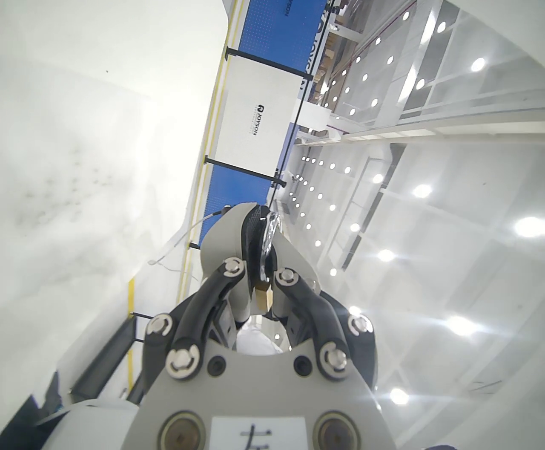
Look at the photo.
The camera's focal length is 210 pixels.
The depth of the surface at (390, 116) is 417 cm.
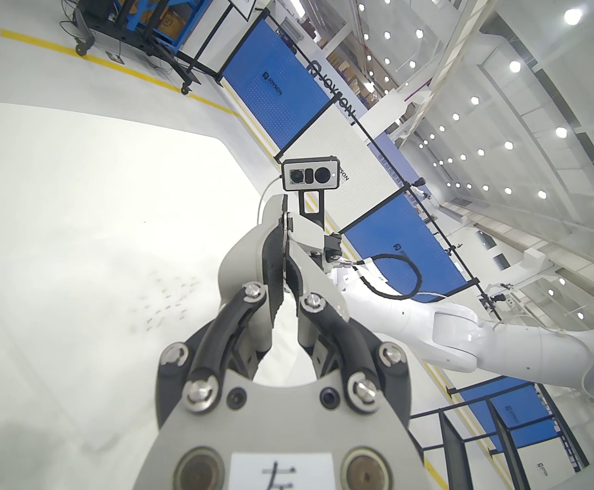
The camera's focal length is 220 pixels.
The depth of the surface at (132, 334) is 25 cm.
